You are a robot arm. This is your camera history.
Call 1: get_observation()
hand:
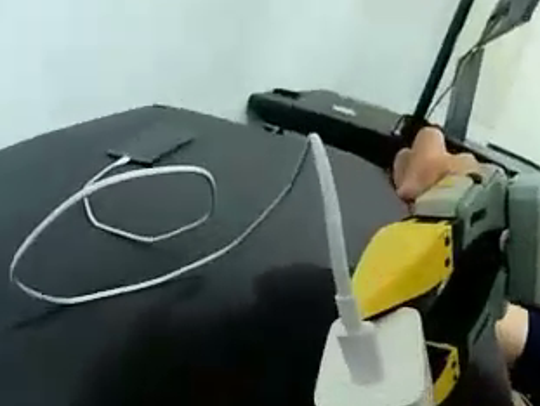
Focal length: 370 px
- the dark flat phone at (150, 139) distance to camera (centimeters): 56.0
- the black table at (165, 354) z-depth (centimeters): 20.7
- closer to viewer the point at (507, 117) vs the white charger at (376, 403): white charger at (376, 403)
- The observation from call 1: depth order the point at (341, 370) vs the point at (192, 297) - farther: point at (192, 297)
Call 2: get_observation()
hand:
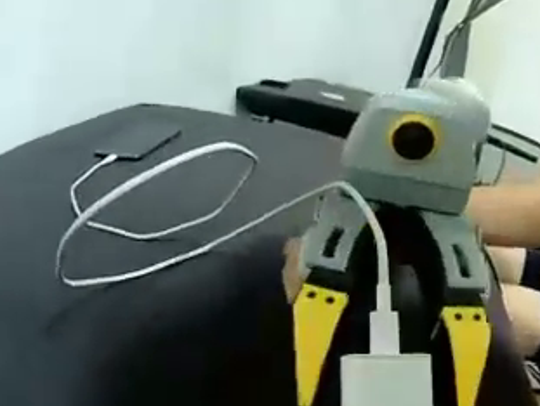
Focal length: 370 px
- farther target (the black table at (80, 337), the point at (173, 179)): point at (173, 179)
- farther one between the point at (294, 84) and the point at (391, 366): point at (294, 84)
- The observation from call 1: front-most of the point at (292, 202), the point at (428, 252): point at (428, 252)
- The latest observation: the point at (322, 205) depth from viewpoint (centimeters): 21.4
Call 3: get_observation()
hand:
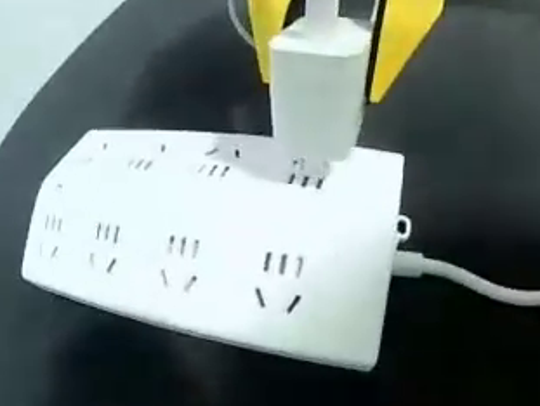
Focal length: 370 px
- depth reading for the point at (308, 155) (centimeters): 14.3
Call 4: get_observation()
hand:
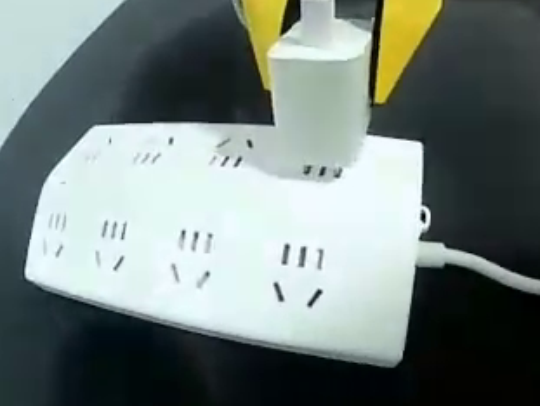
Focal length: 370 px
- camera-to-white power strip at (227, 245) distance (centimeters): 14.4
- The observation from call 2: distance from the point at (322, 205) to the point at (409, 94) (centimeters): 8.1
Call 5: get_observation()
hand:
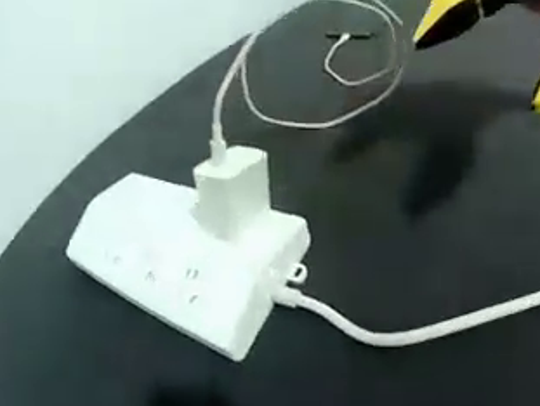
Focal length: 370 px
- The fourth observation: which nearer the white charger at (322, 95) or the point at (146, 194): white charger at (322, 95)
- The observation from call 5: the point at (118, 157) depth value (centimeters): 44.7
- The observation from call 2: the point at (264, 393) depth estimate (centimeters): 17.7
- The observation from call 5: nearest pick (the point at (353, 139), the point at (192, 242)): point at (192, 242)
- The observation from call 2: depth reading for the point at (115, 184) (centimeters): 39.8
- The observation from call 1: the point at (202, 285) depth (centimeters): 27.8
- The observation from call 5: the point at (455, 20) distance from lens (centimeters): 18.7
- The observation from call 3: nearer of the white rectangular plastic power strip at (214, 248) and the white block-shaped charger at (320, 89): white block-shaped charger
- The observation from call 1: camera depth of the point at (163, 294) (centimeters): 25.9
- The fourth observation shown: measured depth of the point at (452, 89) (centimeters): 21.2
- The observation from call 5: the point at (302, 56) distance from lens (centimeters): 51.9
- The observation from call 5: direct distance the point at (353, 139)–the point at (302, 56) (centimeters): 24.1
